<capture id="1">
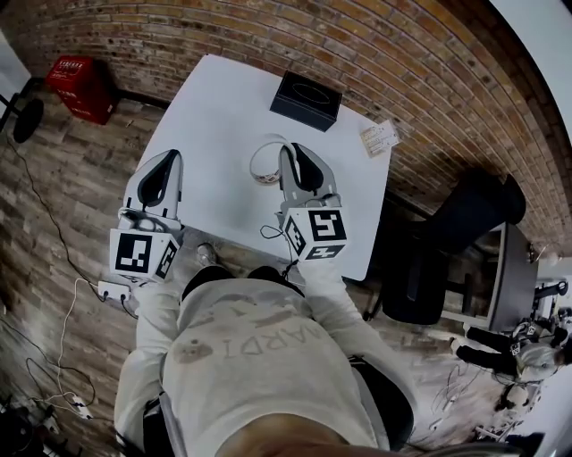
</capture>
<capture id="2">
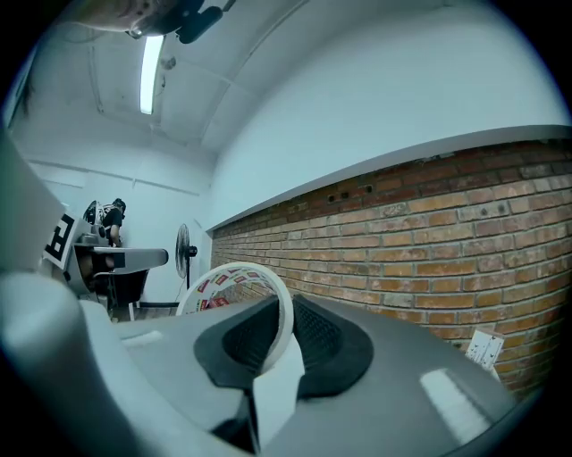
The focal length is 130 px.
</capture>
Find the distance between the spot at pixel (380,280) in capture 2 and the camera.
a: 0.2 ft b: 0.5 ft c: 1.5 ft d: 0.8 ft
c: 1.5 ft
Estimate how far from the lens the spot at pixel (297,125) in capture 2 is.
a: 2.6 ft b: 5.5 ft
a: 2.6 ft
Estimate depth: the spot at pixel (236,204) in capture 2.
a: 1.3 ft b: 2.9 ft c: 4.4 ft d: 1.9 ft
c: 4.4 ft
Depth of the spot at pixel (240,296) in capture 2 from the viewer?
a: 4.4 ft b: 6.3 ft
a: 4.4 ft
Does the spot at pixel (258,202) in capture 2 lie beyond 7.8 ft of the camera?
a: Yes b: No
b: No
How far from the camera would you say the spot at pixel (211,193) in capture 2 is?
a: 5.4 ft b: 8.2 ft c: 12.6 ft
b: 8.2 ft
